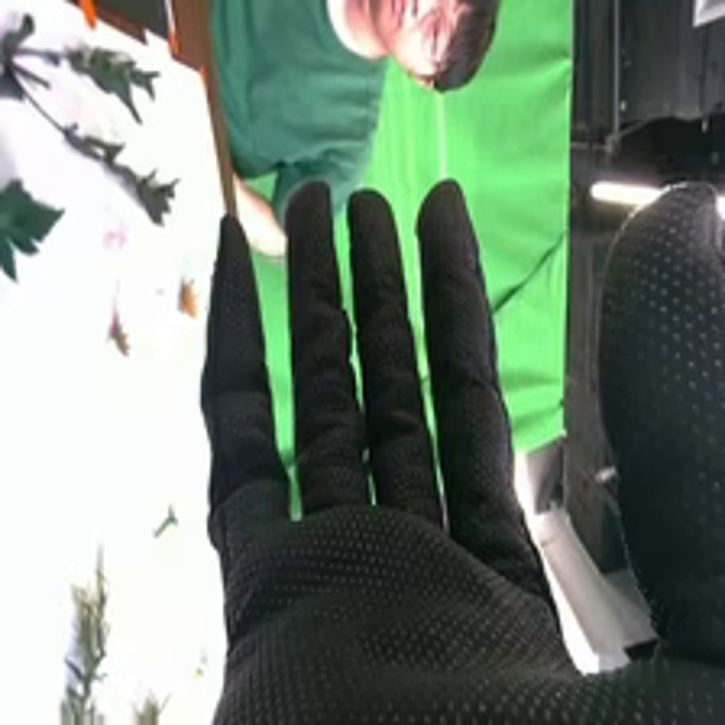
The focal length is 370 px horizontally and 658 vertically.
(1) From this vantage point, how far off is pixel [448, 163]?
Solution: 145.9 centimeters
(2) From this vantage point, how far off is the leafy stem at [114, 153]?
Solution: 24.5 centimeters
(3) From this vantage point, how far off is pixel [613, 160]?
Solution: 281.7 centimeters
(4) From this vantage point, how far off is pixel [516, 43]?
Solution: 140.3 centimeters
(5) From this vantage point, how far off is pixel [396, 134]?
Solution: 143.4 centimeters
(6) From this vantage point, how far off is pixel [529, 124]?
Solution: 145.4 centimeters
